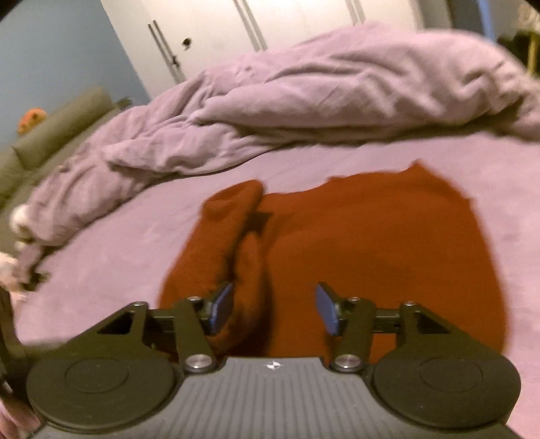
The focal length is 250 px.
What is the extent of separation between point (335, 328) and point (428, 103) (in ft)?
1.267

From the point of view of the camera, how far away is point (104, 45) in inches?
57.75

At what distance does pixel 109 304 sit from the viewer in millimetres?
353

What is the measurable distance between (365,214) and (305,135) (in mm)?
253

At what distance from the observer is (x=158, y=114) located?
80.0 cm

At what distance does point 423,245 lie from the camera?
0.694 feet

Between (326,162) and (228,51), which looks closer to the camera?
(326,162)

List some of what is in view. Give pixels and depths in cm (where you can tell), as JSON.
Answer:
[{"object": "sweater", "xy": [371, 243], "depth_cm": 24.1}, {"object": "wardrobe", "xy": [236, 26], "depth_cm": 152.2}, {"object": "folded sleeve", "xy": [243, 250]}, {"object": "grey sofa", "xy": [60, 128]}]

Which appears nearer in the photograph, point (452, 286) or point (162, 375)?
point (162, 375)

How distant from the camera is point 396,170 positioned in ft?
1.058

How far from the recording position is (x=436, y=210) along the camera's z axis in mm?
226

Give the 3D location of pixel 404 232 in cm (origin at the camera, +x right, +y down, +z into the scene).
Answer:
(13.2, 0.4, 23.2)

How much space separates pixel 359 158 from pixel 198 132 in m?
0.380

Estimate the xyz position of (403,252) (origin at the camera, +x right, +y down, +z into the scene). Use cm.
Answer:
(12.3, 2.2, 21.8)

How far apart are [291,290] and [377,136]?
31.5cm

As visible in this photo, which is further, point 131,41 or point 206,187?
point 131,41

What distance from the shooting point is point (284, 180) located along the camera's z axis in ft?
1.348

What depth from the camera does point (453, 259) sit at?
186 mm
